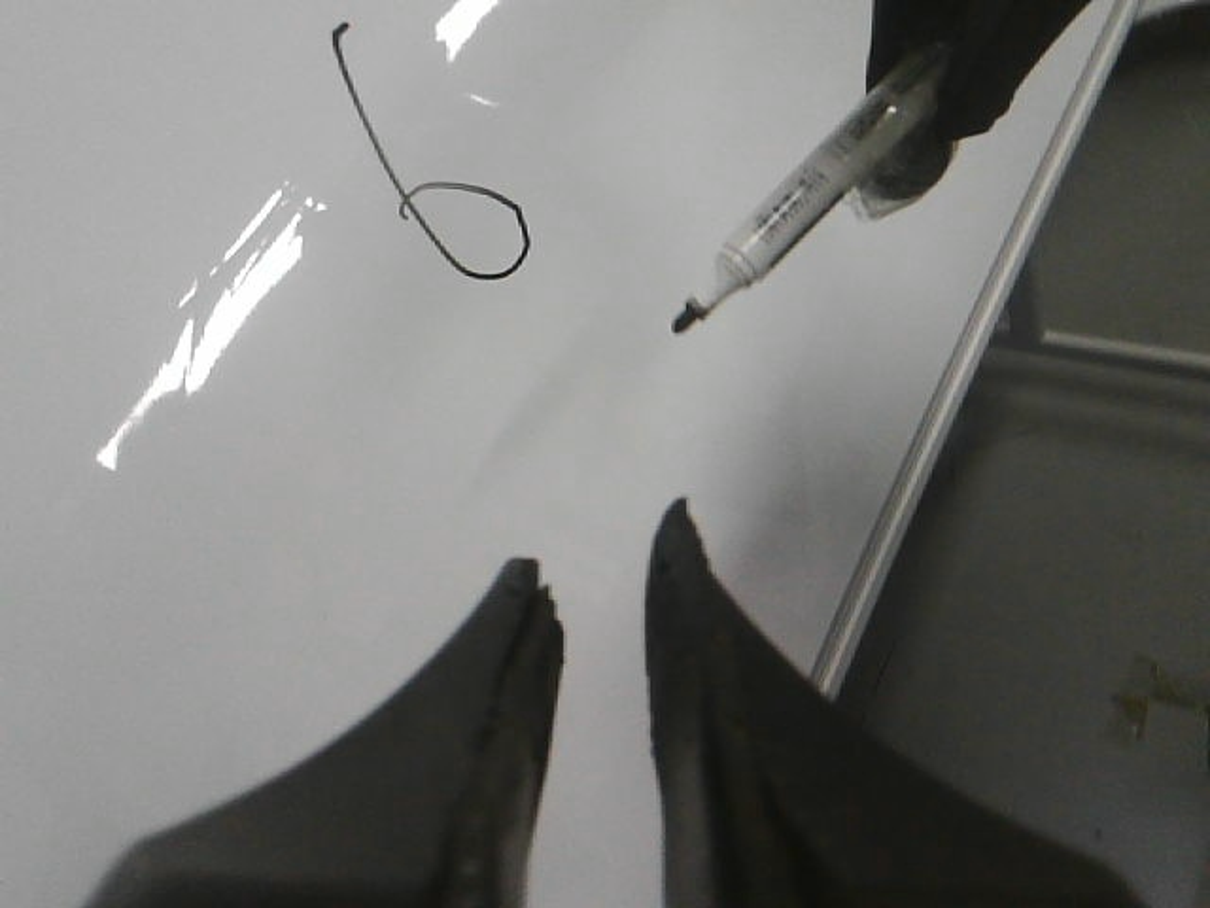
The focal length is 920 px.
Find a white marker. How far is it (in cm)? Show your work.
Pixel: (900, 103)
Endpoints: (793, 174), (828, 209)
Span in the image = √((828 − 793)² + (209 − 174)²) = 49 px
Physical span ≈ 1.3 cm
Depth = focal length × physical span / span in the image = 920 × 1.3 / 49 = 24.4 cm
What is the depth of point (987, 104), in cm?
24.4
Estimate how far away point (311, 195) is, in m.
0.354
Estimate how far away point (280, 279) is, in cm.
34.6
